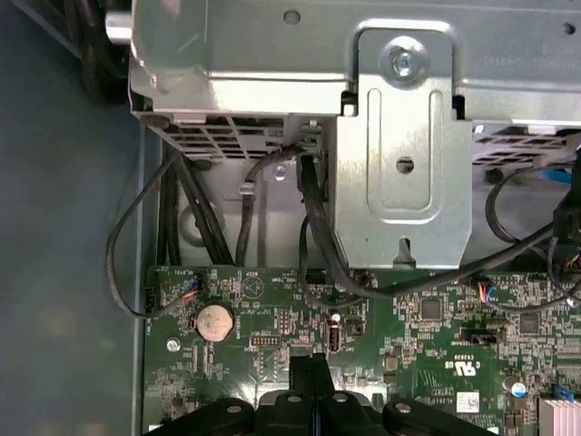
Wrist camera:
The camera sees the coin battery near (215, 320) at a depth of 197 mm.
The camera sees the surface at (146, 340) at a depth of 202 mm.
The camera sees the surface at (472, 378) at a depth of 205 mm.
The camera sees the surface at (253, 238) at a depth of 220 mm.
